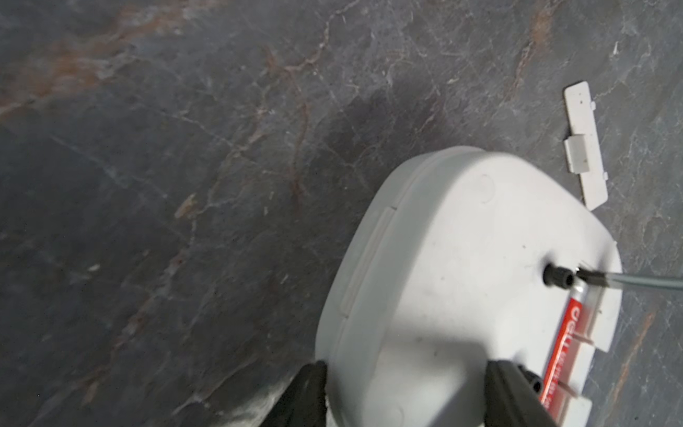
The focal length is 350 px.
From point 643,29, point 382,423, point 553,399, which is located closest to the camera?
point 382,423

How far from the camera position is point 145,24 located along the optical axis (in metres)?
0.096

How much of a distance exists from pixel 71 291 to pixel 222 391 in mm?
45

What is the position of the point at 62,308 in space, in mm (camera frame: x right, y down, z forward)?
(-65, 21, 98)

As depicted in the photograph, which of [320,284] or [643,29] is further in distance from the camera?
[643,29]

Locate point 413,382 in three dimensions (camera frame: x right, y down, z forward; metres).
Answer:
(0.019, 0.039, 0.089)

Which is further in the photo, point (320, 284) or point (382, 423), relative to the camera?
point (320, 284)

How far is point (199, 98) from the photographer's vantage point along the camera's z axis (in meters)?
0.101

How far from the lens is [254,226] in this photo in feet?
0.358

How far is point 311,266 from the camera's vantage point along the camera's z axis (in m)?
0.116

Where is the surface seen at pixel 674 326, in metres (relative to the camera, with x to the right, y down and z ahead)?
(0.206, 0.067, 0.192)

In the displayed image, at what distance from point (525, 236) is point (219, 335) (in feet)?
0.306

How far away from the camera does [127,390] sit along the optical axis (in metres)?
0.104

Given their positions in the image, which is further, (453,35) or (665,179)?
(665,179)

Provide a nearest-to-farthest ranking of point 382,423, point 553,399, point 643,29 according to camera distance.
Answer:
point 382,423 → point 553,399 → point 643,29

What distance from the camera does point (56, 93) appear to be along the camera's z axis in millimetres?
93

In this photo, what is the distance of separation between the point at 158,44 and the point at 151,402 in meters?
0.088

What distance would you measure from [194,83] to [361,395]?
8.7 centimetres

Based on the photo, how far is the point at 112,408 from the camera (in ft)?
0.340

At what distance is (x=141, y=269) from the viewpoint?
102 millimetres

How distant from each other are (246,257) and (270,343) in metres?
0.026

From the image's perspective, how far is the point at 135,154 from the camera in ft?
0.323

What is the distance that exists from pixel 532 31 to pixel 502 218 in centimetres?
9.2
